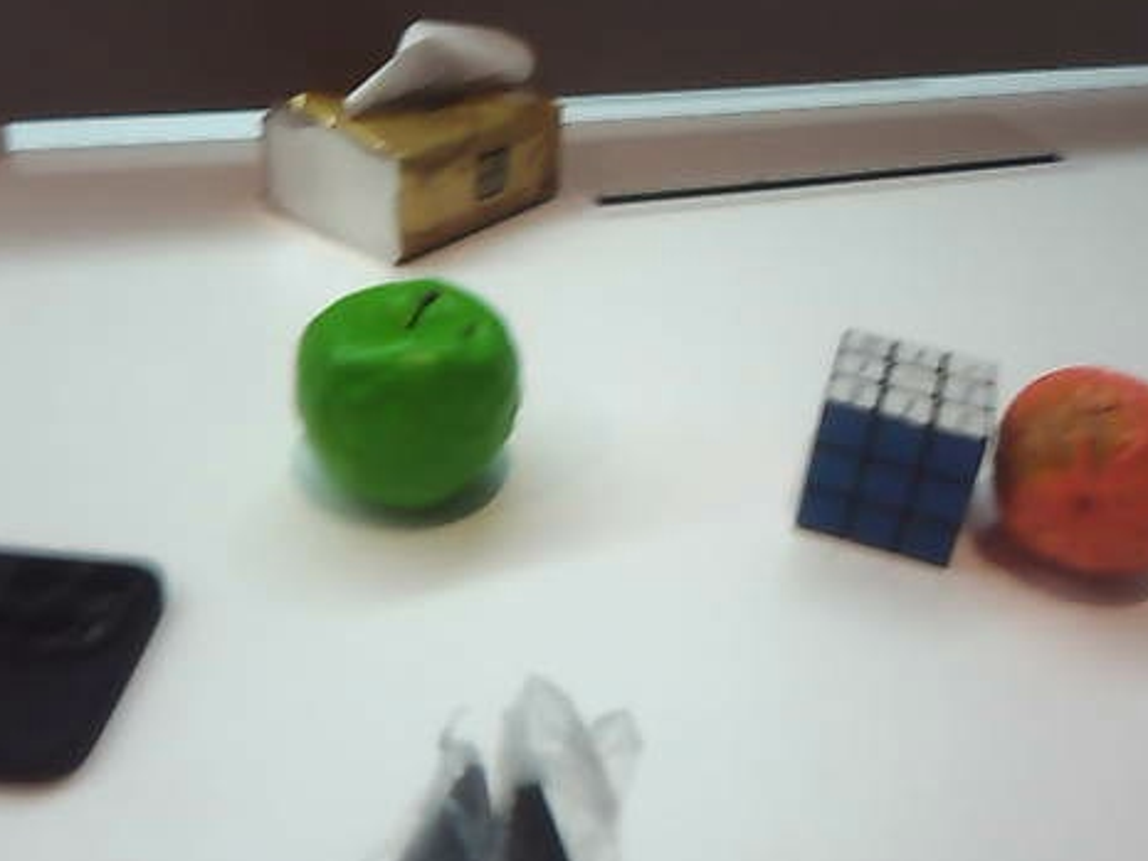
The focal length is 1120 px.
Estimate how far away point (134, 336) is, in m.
0.49
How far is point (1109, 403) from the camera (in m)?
0.38
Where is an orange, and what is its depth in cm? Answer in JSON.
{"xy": [1102, 469], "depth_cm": 37.4}
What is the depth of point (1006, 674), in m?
0.36
